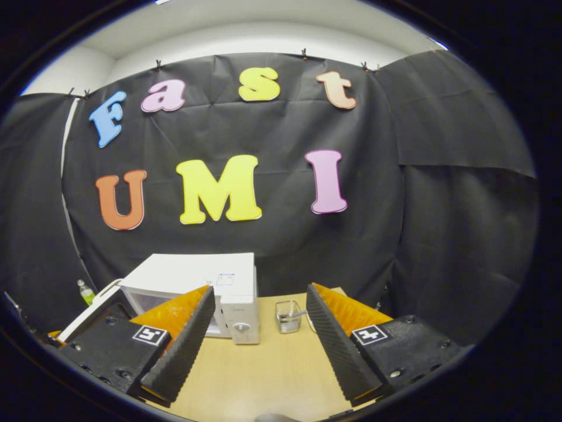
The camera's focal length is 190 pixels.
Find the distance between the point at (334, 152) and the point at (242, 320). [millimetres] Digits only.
812
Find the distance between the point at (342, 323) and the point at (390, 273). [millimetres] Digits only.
1157
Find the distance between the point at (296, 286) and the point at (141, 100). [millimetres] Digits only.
1339
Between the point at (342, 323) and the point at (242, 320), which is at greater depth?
point at (242, 320)
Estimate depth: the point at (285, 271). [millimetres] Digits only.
863
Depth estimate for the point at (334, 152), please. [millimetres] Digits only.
801
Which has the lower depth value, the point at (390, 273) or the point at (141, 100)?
point at (141, 100)
